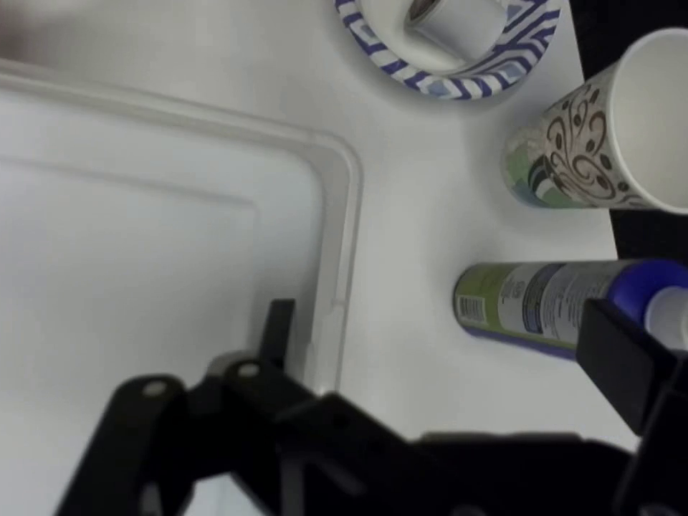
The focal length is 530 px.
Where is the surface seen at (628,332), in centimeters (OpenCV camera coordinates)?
(7.2, 1.9, 13.4)

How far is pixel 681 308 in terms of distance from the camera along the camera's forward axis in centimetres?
19.8

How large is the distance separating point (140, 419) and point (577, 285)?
0.201m

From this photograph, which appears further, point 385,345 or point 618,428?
point 618,428

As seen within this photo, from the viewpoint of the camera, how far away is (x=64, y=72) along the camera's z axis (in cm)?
28.6

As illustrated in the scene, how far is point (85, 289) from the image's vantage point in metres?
0.156

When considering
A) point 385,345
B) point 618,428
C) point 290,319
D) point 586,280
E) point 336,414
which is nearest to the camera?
point 336,414

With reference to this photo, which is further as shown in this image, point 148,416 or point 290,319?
point 290,319

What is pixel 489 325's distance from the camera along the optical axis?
304 millimetres

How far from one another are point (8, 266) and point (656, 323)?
0.226 metres

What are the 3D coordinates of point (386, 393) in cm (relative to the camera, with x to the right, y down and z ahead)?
(2.7, 8.6, 33.3)

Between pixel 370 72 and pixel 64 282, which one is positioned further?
pixel 370 72

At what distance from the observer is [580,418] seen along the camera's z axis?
37.0 cm

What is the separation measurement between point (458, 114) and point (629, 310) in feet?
0.604

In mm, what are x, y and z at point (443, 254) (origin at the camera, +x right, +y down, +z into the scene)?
(65, -2, 345)

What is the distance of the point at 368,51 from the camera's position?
0.962 ft

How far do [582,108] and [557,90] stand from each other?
112 millimetres

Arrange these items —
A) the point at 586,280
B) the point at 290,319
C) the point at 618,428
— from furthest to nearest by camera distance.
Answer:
the point at 618,428
the point at 586,280
the point at 290,319

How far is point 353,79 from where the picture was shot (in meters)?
0.330

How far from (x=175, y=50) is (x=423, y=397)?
0.849ft

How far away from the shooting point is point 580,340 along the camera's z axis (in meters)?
0.160

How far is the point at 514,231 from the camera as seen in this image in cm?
35.9

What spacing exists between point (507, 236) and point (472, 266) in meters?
0.037
